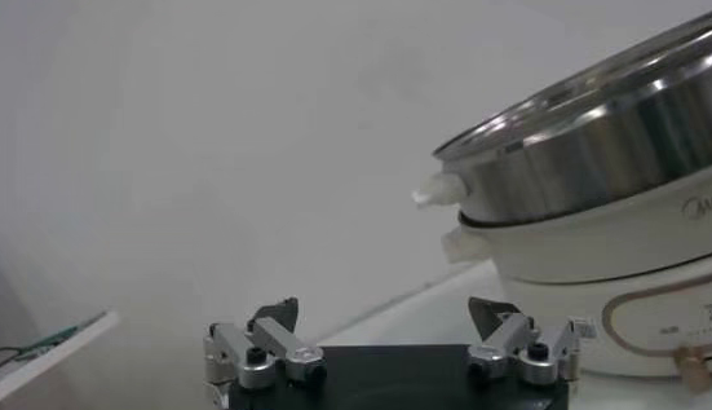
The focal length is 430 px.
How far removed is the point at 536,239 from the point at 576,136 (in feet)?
0.28

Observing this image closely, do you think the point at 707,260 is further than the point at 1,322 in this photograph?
No

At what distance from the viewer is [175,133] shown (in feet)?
2.27

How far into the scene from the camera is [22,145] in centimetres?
69.0

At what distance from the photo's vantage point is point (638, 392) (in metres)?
0.31

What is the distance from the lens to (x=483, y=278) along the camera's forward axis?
64.2 centimetres

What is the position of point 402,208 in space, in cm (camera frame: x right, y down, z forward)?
(7.8, 0.7, 70.9)

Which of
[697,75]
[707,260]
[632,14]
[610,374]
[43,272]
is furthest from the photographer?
[43,272]

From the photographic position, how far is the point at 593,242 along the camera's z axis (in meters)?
0.29

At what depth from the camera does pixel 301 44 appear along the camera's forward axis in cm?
67.4

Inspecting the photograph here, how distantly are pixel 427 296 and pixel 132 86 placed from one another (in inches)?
22.81

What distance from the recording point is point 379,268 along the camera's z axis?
72.3 cm

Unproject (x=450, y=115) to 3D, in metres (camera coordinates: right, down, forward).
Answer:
(0.154, -0.145, 0.689)

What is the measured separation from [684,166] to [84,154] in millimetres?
781

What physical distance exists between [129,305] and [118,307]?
0.02 meters

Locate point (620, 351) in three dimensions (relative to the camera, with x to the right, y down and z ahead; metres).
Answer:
(0.193, 0.107, 0.304)

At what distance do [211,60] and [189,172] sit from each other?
0.18 meters

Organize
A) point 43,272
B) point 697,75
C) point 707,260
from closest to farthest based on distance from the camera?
point 697,75
point 707,260
point 43,272

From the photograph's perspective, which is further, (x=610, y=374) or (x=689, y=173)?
(x=610, y=374)

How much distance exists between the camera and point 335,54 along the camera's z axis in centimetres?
67.6

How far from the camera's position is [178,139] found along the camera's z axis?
69.1 centimetres

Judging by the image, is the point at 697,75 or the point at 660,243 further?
the point at 660,243

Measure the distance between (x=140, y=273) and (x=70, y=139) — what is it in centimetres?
24.5
